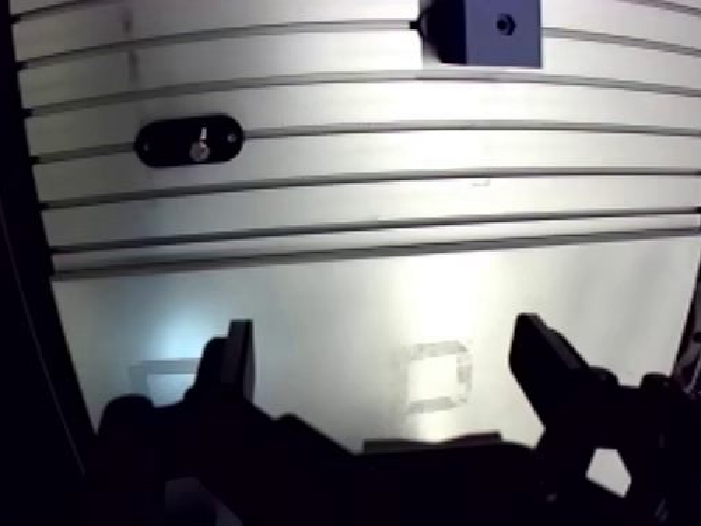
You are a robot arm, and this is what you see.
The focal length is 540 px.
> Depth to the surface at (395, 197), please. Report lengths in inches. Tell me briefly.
In this image, the depth of the surface at (395, 197) is roughly 21 inches.
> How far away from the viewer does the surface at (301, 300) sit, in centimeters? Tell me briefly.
From the lens, the surface at (301, 300) is about 55 centimeters away.
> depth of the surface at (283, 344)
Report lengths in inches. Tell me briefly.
The z-distance from the camera to the surface at (283, 344) is 22 inches.
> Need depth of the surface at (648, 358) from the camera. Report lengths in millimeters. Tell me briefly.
Along the camera's viewing axis, the surface at (648, 358) is 659 millimeters out.
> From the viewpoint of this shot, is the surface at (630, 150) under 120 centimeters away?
yes
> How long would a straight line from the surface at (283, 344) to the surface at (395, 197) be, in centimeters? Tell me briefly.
Measured in 3D, the distance from the surface at (283, 344) to the surface at (395, 197) is 19 centimeters.
